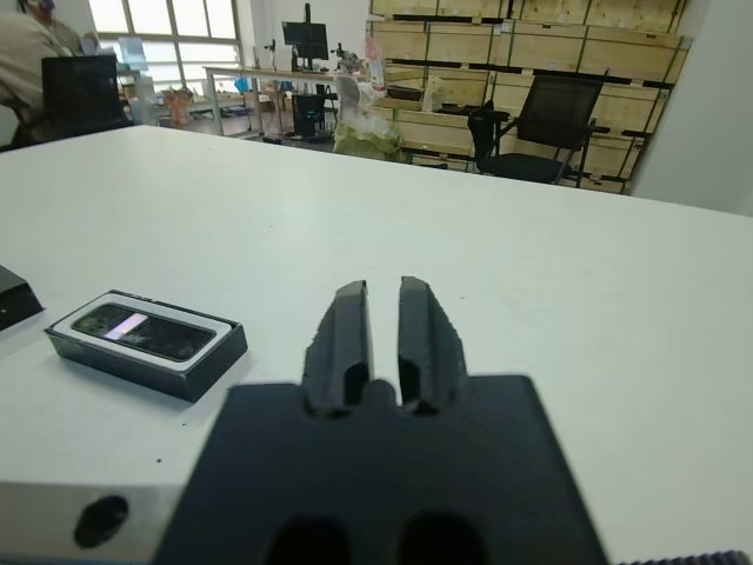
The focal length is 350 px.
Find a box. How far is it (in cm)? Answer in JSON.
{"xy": [200, 361], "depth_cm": 19.1}
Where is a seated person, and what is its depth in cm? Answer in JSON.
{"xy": [27, 53], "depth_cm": 156.1}
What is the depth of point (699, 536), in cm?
14.7
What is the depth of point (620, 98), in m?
2.04
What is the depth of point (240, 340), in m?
0.22
